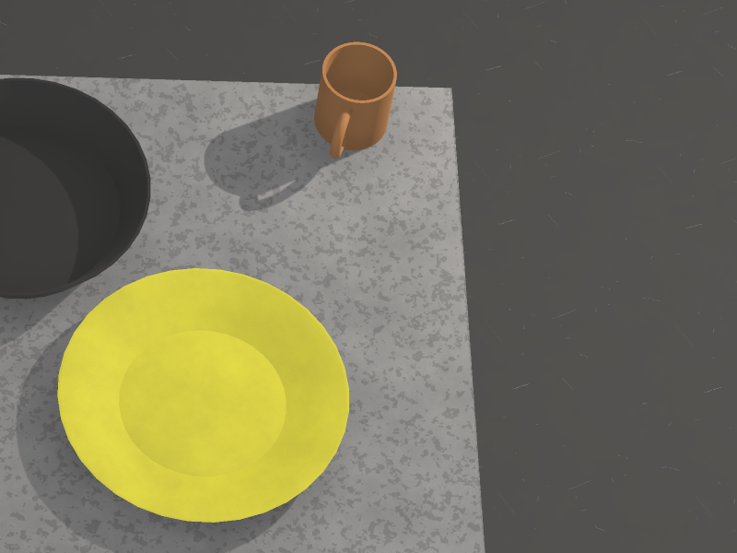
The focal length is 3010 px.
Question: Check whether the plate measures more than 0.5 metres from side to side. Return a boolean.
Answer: False

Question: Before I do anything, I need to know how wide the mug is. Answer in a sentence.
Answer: From the image, the width of the mug is estimated at 0.07 metres.

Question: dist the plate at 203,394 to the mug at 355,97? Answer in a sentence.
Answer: A straight line from the plate at 203,394 to the mug at 355,97 would be 0.37 metres long.

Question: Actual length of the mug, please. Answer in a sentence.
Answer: Measured along its longest side, the mug is about 0.10 metres.

